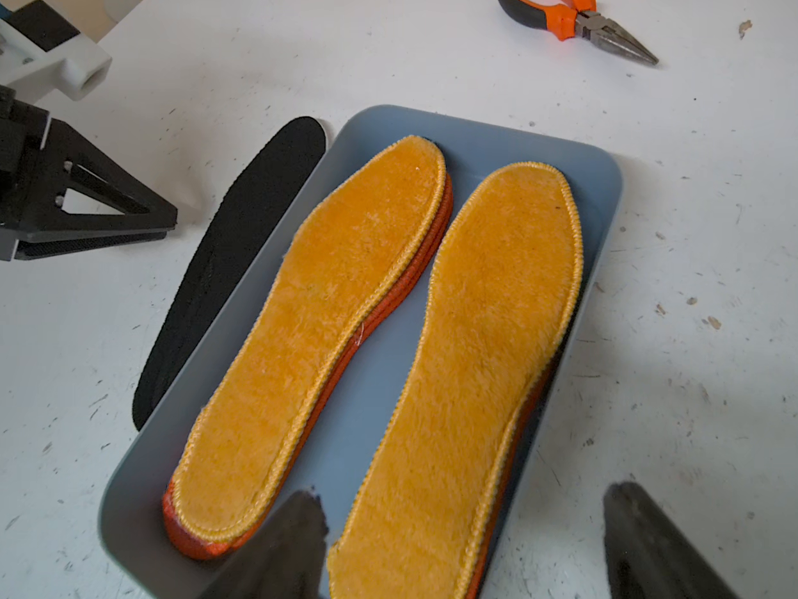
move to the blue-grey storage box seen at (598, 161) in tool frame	8 cm right; 3 cm up; 18 cm forward.
